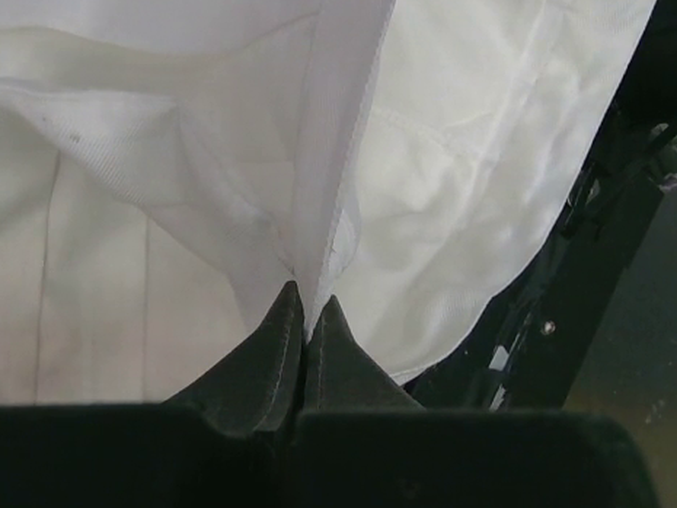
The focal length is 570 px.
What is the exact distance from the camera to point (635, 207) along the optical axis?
1.376ft

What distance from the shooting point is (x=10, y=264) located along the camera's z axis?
25.9 centimetres

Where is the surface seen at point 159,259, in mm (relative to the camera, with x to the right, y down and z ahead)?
(-90, 3, 286)

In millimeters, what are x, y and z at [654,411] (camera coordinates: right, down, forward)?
(255, 127, 460)

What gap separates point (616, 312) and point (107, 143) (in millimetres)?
375

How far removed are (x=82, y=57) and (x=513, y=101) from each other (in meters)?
0.189

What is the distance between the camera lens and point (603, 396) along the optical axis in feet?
1.422

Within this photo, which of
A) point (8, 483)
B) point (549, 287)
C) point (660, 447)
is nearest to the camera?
point (8, 483)

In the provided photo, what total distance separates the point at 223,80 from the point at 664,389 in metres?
0.428

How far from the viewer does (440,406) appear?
377 mm

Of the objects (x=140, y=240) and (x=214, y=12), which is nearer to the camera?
(x=214, y=12)

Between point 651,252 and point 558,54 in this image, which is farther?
point 651,252

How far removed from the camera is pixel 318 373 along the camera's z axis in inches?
3.58

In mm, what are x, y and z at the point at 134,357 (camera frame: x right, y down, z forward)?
(-102, 52, 288)

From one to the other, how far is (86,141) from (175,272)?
0.296 feet

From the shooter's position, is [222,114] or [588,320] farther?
[588,320]

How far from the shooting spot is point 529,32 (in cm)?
24.4

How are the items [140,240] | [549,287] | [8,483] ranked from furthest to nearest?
[549,287] → [140,240] → [8,483]

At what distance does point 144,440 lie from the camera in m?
0.037

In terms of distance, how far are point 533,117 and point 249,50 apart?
12.8 centimetres

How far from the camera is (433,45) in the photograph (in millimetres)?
231

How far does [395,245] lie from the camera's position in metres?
0.225

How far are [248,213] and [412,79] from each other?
0.293 ft
